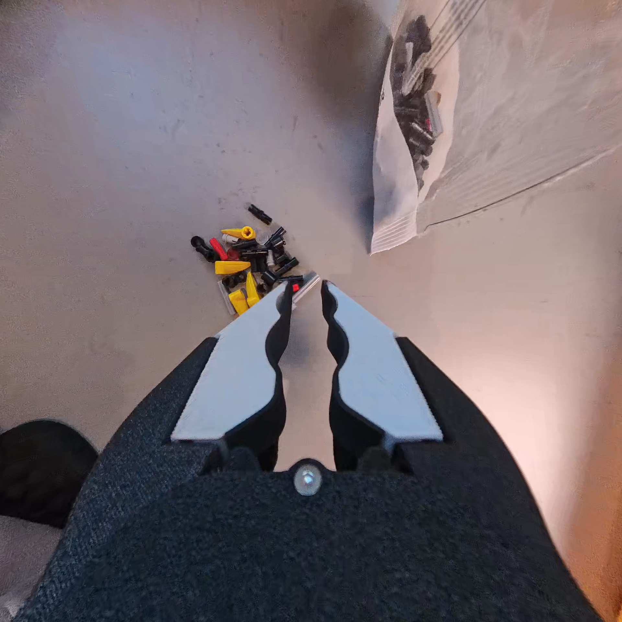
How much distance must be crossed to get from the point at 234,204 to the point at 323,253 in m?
0.066

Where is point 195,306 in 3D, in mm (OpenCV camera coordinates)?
(-78, -3, 175)

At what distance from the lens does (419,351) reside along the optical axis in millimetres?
89

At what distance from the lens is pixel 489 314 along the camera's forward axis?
16.2 cm

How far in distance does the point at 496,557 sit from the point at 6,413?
29.1cm

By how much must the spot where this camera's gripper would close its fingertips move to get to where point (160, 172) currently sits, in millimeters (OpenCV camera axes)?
(-99, -76, 19)

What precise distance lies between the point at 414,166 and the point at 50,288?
241mm

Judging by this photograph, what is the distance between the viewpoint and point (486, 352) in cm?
16.3

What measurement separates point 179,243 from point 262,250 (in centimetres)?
5.9

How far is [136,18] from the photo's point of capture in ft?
0.548

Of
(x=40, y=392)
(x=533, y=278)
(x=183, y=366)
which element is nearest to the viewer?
(x=183, y=366)

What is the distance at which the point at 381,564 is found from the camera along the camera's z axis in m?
0.041

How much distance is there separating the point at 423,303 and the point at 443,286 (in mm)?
16

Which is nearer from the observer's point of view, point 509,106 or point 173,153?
point 509,106

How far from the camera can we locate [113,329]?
0.180 metres

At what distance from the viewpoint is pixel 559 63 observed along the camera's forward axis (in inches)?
2.00

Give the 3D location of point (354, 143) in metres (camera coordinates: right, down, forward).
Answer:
(0.027, -0.104, 0.162)

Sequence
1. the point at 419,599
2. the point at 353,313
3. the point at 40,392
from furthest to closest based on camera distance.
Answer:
the point at 40,392 → the point at 353,313 → the point at 419,599

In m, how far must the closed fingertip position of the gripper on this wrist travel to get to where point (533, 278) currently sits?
0.135

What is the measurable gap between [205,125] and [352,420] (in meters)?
0.195

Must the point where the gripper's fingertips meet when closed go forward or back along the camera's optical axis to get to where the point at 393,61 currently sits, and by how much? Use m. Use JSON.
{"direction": "back", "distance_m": 0.035}

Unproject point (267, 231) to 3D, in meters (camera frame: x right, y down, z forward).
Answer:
(-0.028, -0.052, 0.169)

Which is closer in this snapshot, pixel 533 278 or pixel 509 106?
pixel 509 106

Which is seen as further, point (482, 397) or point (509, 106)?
point (482, 397)

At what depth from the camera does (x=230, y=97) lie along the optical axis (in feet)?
0.545

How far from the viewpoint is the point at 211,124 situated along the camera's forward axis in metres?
0.168

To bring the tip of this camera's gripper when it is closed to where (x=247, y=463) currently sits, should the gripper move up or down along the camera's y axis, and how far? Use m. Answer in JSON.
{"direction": "down", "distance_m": 0.048}
